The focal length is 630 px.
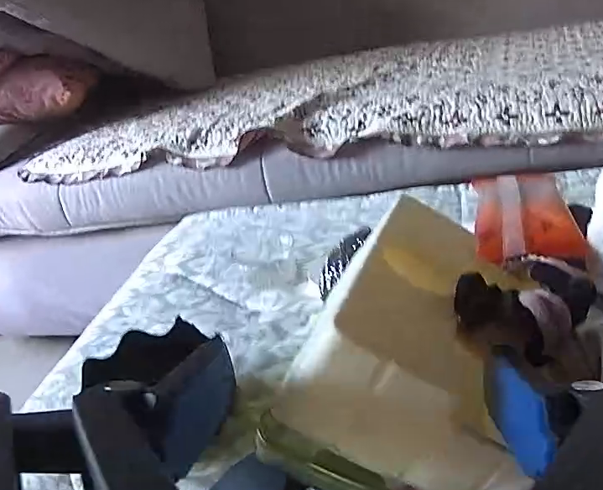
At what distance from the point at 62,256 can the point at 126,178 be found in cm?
21.3

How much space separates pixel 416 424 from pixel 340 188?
73.0cm

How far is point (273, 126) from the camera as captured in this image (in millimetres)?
883

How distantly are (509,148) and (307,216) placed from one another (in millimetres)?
430

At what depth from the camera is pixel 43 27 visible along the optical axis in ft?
3.600

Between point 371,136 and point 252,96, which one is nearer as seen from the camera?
point 371,136

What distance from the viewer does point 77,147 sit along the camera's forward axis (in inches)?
42.05

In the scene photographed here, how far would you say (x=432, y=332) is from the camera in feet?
0.487

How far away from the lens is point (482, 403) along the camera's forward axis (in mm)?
134

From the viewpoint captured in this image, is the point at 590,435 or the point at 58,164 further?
the point at 58,164

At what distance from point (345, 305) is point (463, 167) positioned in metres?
0.691

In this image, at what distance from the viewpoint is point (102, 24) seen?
1.177m

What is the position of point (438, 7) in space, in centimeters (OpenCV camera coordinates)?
(31.8, -56.3, 138.7)

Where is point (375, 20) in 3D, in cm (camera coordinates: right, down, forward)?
(17.2, -53.8, 143.3)

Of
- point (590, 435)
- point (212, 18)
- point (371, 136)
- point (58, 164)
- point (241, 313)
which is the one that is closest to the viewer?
point (590, 435)

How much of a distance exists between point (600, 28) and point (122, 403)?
4.306ft

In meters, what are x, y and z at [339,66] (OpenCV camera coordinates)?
(0.072, -0.351, 1.202)

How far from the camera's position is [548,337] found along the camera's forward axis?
0.151m

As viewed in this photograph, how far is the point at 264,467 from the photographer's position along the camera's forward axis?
209 mm

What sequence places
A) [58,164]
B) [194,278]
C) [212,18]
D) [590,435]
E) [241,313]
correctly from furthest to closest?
[212,18], [58,164], [194,278], [241,313], [590,435]

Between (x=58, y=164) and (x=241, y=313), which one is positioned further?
(x=58, y=164)

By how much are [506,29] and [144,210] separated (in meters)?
0.943

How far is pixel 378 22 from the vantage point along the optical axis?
1.433 m
